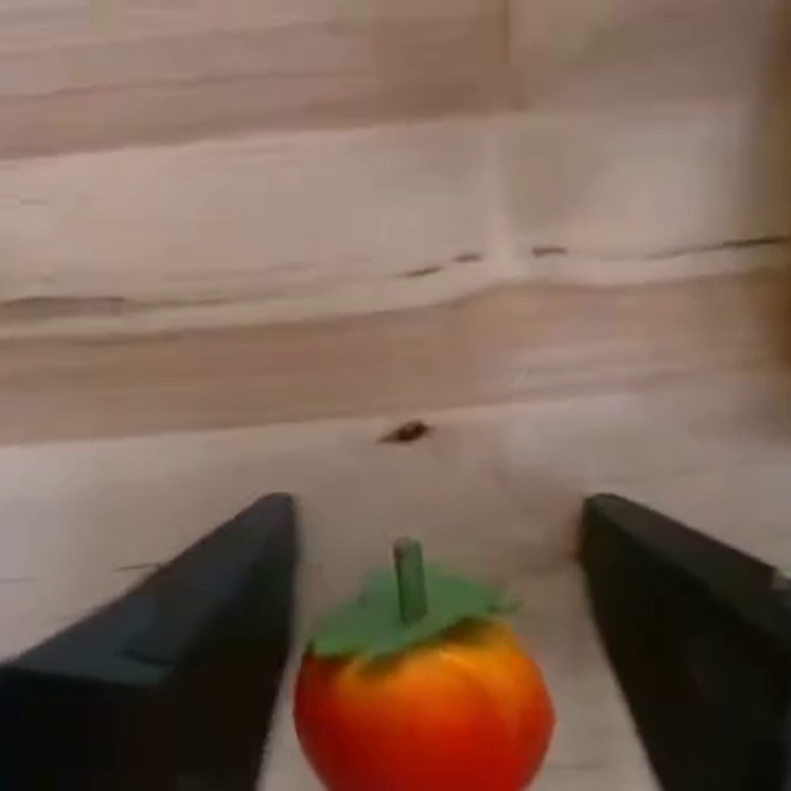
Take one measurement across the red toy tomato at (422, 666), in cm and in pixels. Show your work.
Real size: about 3.0 cm
Edges: (302, 666), (535, 666)
Apparent size = 535 - 302 = 233 px
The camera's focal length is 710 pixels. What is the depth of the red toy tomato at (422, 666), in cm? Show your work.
Distance from the camera = focal length * real size / apparent size = 710 * 3.0 / 233 = 9.1 cm
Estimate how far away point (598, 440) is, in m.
0.111
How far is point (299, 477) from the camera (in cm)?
11.1
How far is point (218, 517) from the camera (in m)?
0.111
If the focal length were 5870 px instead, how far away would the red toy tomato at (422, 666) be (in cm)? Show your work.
Distance from the camera = focal length * real size / apparent size = 5870 * 3.0 / 233 = 75.6 cm
